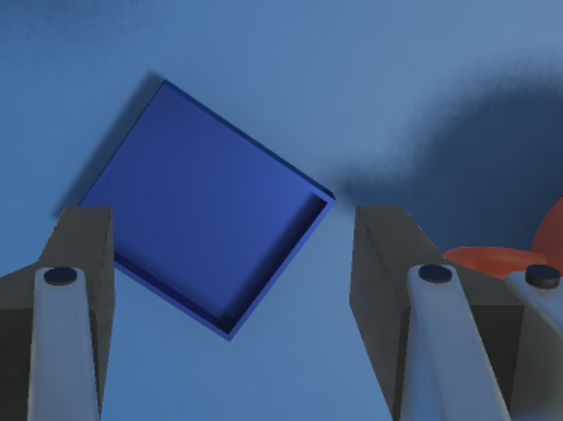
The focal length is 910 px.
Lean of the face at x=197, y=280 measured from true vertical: 90 deg
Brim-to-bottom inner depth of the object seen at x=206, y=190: 0.8 cm
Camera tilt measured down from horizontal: 72 deg
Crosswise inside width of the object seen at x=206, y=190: 5.5 cm
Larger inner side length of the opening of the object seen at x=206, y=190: 6.3 cm
